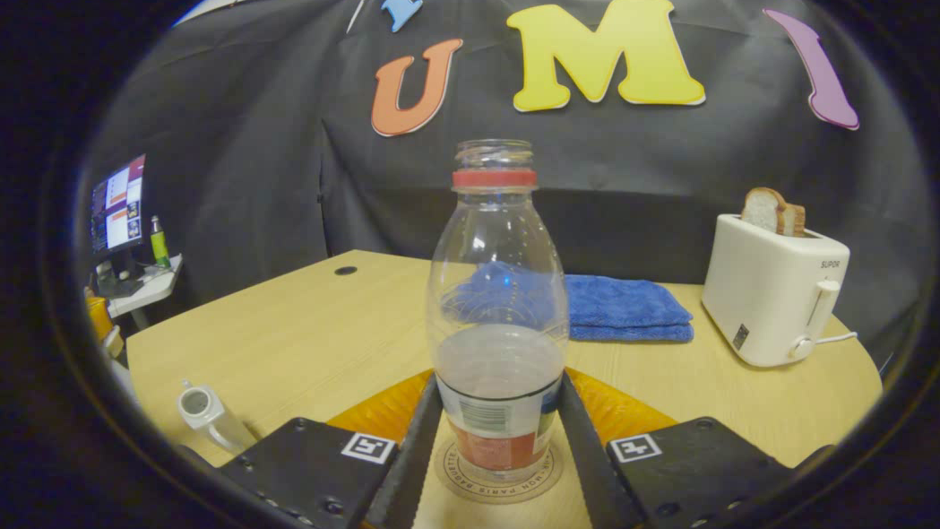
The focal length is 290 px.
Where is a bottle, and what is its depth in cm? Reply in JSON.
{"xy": [495, 296], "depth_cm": 9.2}
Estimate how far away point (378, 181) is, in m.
0.756
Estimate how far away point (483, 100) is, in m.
0.552
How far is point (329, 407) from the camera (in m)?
0.203
